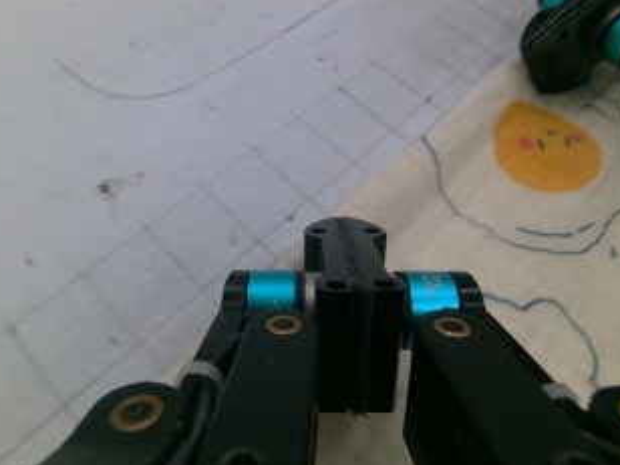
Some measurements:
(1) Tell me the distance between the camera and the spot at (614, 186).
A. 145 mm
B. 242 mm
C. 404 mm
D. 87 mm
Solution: A. 145 mm
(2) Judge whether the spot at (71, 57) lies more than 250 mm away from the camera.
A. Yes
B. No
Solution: B. No
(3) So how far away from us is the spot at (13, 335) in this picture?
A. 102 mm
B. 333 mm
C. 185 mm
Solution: A. 102 mm
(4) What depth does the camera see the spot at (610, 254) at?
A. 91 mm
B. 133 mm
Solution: B. 133 mm
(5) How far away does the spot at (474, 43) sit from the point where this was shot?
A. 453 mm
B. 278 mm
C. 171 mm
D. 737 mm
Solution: C. 171 mm
